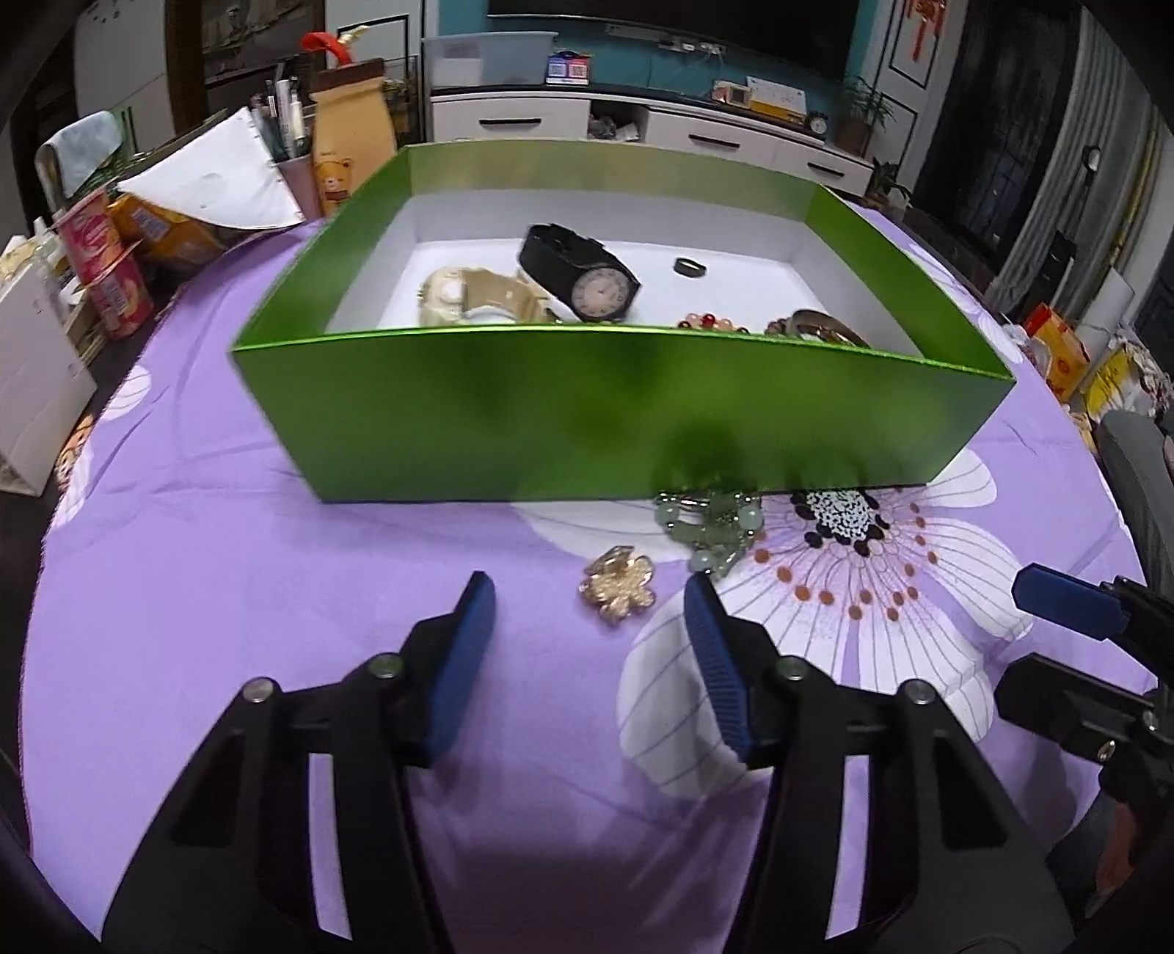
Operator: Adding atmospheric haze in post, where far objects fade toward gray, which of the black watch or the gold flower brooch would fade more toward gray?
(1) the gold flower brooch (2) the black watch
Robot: (2) the black watch
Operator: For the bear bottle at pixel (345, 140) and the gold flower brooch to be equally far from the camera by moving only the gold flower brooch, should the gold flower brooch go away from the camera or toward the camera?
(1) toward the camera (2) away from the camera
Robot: (2) away from the camera
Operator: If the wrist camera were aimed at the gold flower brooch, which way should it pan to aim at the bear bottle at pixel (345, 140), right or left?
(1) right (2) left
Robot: (2) left
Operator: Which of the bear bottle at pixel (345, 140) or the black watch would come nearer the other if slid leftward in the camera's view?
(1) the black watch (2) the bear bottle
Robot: (1) the black watch
